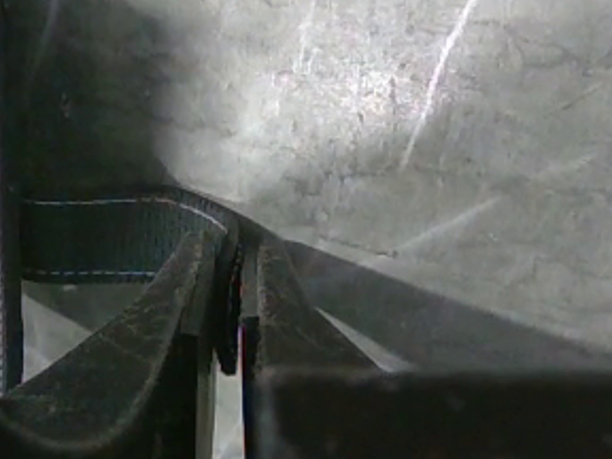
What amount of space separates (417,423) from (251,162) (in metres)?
0.115

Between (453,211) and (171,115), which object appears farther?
(171,115)

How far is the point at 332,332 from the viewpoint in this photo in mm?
99

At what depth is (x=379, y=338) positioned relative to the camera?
0.146 metres

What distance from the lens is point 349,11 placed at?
12.2 cm

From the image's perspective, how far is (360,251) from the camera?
141mm

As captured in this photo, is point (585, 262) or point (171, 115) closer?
point (585, 262)

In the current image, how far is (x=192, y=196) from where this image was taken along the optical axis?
0.158 meters

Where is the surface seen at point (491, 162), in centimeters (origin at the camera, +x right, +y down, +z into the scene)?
(2.6, -1.0, 12.0)

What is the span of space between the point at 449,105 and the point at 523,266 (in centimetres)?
2.6

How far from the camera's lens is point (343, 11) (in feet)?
0.403

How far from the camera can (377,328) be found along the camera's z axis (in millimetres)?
145

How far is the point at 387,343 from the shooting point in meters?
0.146

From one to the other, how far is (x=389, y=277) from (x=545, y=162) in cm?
3.5

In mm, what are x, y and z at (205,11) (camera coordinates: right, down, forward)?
(-17, -37, 138)

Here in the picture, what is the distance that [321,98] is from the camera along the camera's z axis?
0.433 ft

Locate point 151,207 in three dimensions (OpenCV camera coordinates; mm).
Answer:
(-30, -5, 162)

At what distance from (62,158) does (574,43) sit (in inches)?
4.46

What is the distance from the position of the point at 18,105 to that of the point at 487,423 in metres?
0.166
